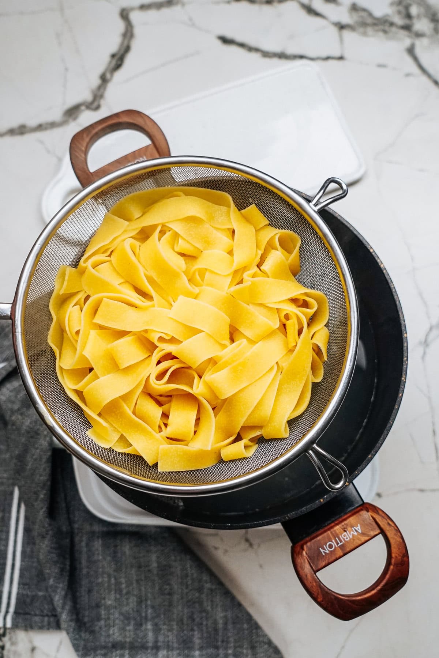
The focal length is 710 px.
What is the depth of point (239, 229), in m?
0.46
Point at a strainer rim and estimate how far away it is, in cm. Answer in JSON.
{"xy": [145, 481], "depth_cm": 42.1}
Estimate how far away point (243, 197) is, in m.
0.48
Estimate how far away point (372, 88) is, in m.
0.58
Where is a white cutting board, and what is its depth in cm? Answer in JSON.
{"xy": [245, 135], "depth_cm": 56.2}
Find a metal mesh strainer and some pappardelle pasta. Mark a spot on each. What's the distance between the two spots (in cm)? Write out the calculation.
Metal mesh strainer: pixel (75, 244), depth ≈ 48.0 cm
Pappardelle pasta: pixel (188, 329), depth ≈ 44.9 cm
Offset in the image plane ≈ 9.7 cm
Depth offset = 48.0 − 44.9 = 3.1 cm
Distance = √(offset in the image plane² + depth offset²) = √(9.7² + 3.1²) = 10.2 cm
